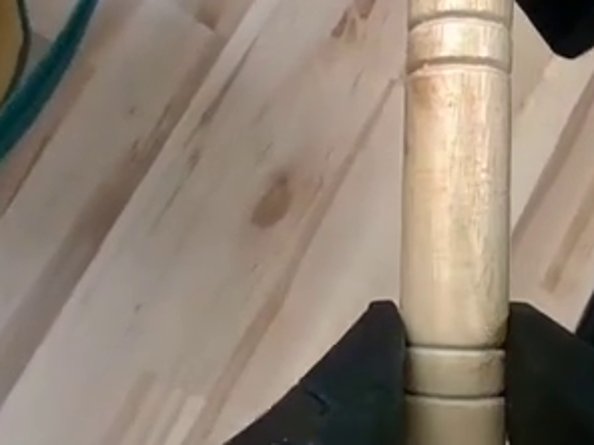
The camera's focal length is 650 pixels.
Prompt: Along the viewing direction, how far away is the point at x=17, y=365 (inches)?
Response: 12.5in

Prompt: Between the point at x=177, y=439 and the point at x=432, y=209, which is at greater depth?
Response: The point at x=177, y=439

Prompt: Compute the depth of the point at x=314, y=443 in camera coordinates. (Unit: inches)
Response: 2.4in

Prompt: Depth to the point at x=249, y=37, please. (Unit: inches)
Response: 13.6in

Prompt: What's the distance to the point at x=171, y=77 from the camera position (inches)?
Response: 13.1in

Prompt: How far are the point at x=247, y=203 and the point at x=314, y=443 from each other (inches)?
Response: 11.6in

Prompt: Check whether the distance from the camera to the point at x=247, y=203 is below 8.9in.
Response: Nope

